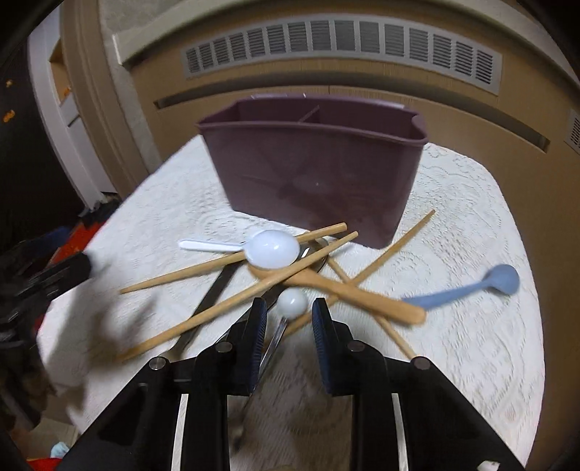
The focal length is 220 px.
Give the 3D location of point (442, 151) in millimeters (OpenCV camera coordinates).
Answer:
(251, -154, 277)

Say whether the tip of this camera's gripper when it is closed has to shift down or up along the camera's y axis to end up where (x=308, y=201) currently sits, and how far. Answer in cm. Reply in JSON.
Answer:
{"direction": "up", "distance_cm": 7.3}

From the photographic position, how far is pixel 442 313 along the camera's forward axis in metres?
0.141

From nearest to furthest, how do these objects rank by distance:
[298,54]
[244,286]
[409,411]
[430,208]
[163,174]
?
1. [409,411]
2. [244,286]
3. [430,208]
4. [298,54]
5. [163,174]

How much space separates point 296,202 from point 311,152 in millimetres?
55

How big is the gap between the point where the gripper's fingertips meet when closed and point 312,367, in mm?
48

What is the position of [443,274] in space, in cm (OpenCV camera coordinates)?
(13.6, 2.5, 16.2)

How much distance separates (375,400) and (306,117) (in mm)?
198

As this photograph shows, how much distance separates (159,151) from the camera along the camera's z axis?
54.1 cm

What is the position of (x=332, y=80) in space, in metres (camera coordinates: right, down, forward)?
(0.071, -0.273, 0.291)

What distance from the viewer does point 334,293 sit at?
0.158 m

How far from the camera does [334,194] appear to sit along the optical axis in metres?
0.165

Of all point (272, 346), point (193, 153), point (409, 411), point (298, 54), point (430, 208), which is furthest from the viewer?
point (193, 153)

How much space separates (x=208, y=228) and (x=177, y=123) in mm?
411

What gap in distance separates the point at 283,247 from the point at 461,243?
0.592 ft

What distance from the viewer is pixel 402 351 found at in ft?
0.427

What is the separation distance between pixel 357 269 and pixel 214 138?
0.546 feet

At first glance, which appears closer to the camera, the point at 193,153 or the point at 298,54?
the point at 298,54

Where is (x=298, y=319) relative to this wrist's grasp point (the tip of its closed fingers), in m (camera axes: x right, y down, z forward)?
(0.005, 0.016, 0.026)

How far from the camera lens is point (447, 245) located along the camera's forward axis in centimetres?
18.0

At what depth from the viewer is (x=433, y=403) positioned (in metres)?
0.045

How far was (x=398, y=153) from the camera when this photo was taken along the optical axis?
0.380 feet

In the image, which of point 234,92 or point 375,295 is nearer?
point 375,295

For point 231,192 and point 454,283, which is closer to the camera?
point 454,283

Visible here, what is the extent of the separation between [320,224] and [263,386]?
141 mm

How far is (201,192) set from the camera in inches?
10.94

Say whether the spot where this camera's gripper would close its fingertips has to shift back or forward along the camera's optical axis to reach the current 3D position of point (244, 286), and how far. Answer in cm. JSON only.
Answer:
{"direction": "forward", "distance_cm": 5.2}
